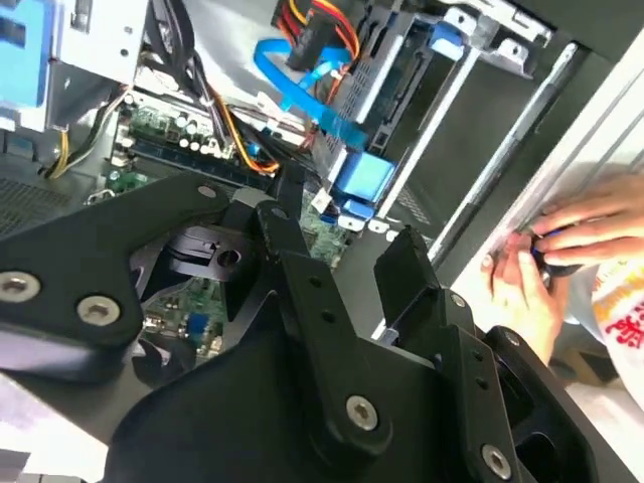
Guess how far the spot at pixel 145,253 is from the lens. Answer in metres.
0.080 meters
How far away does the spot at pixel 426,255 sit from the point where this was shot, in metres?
0.138 meters
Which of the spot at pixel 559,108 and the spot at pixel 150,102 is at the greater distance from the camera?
the spot at pixel 150,102
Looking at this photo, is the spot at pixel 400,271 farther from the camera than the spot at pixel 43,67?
nope
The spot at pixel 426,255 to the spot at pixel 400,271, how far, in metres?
0.011 meters
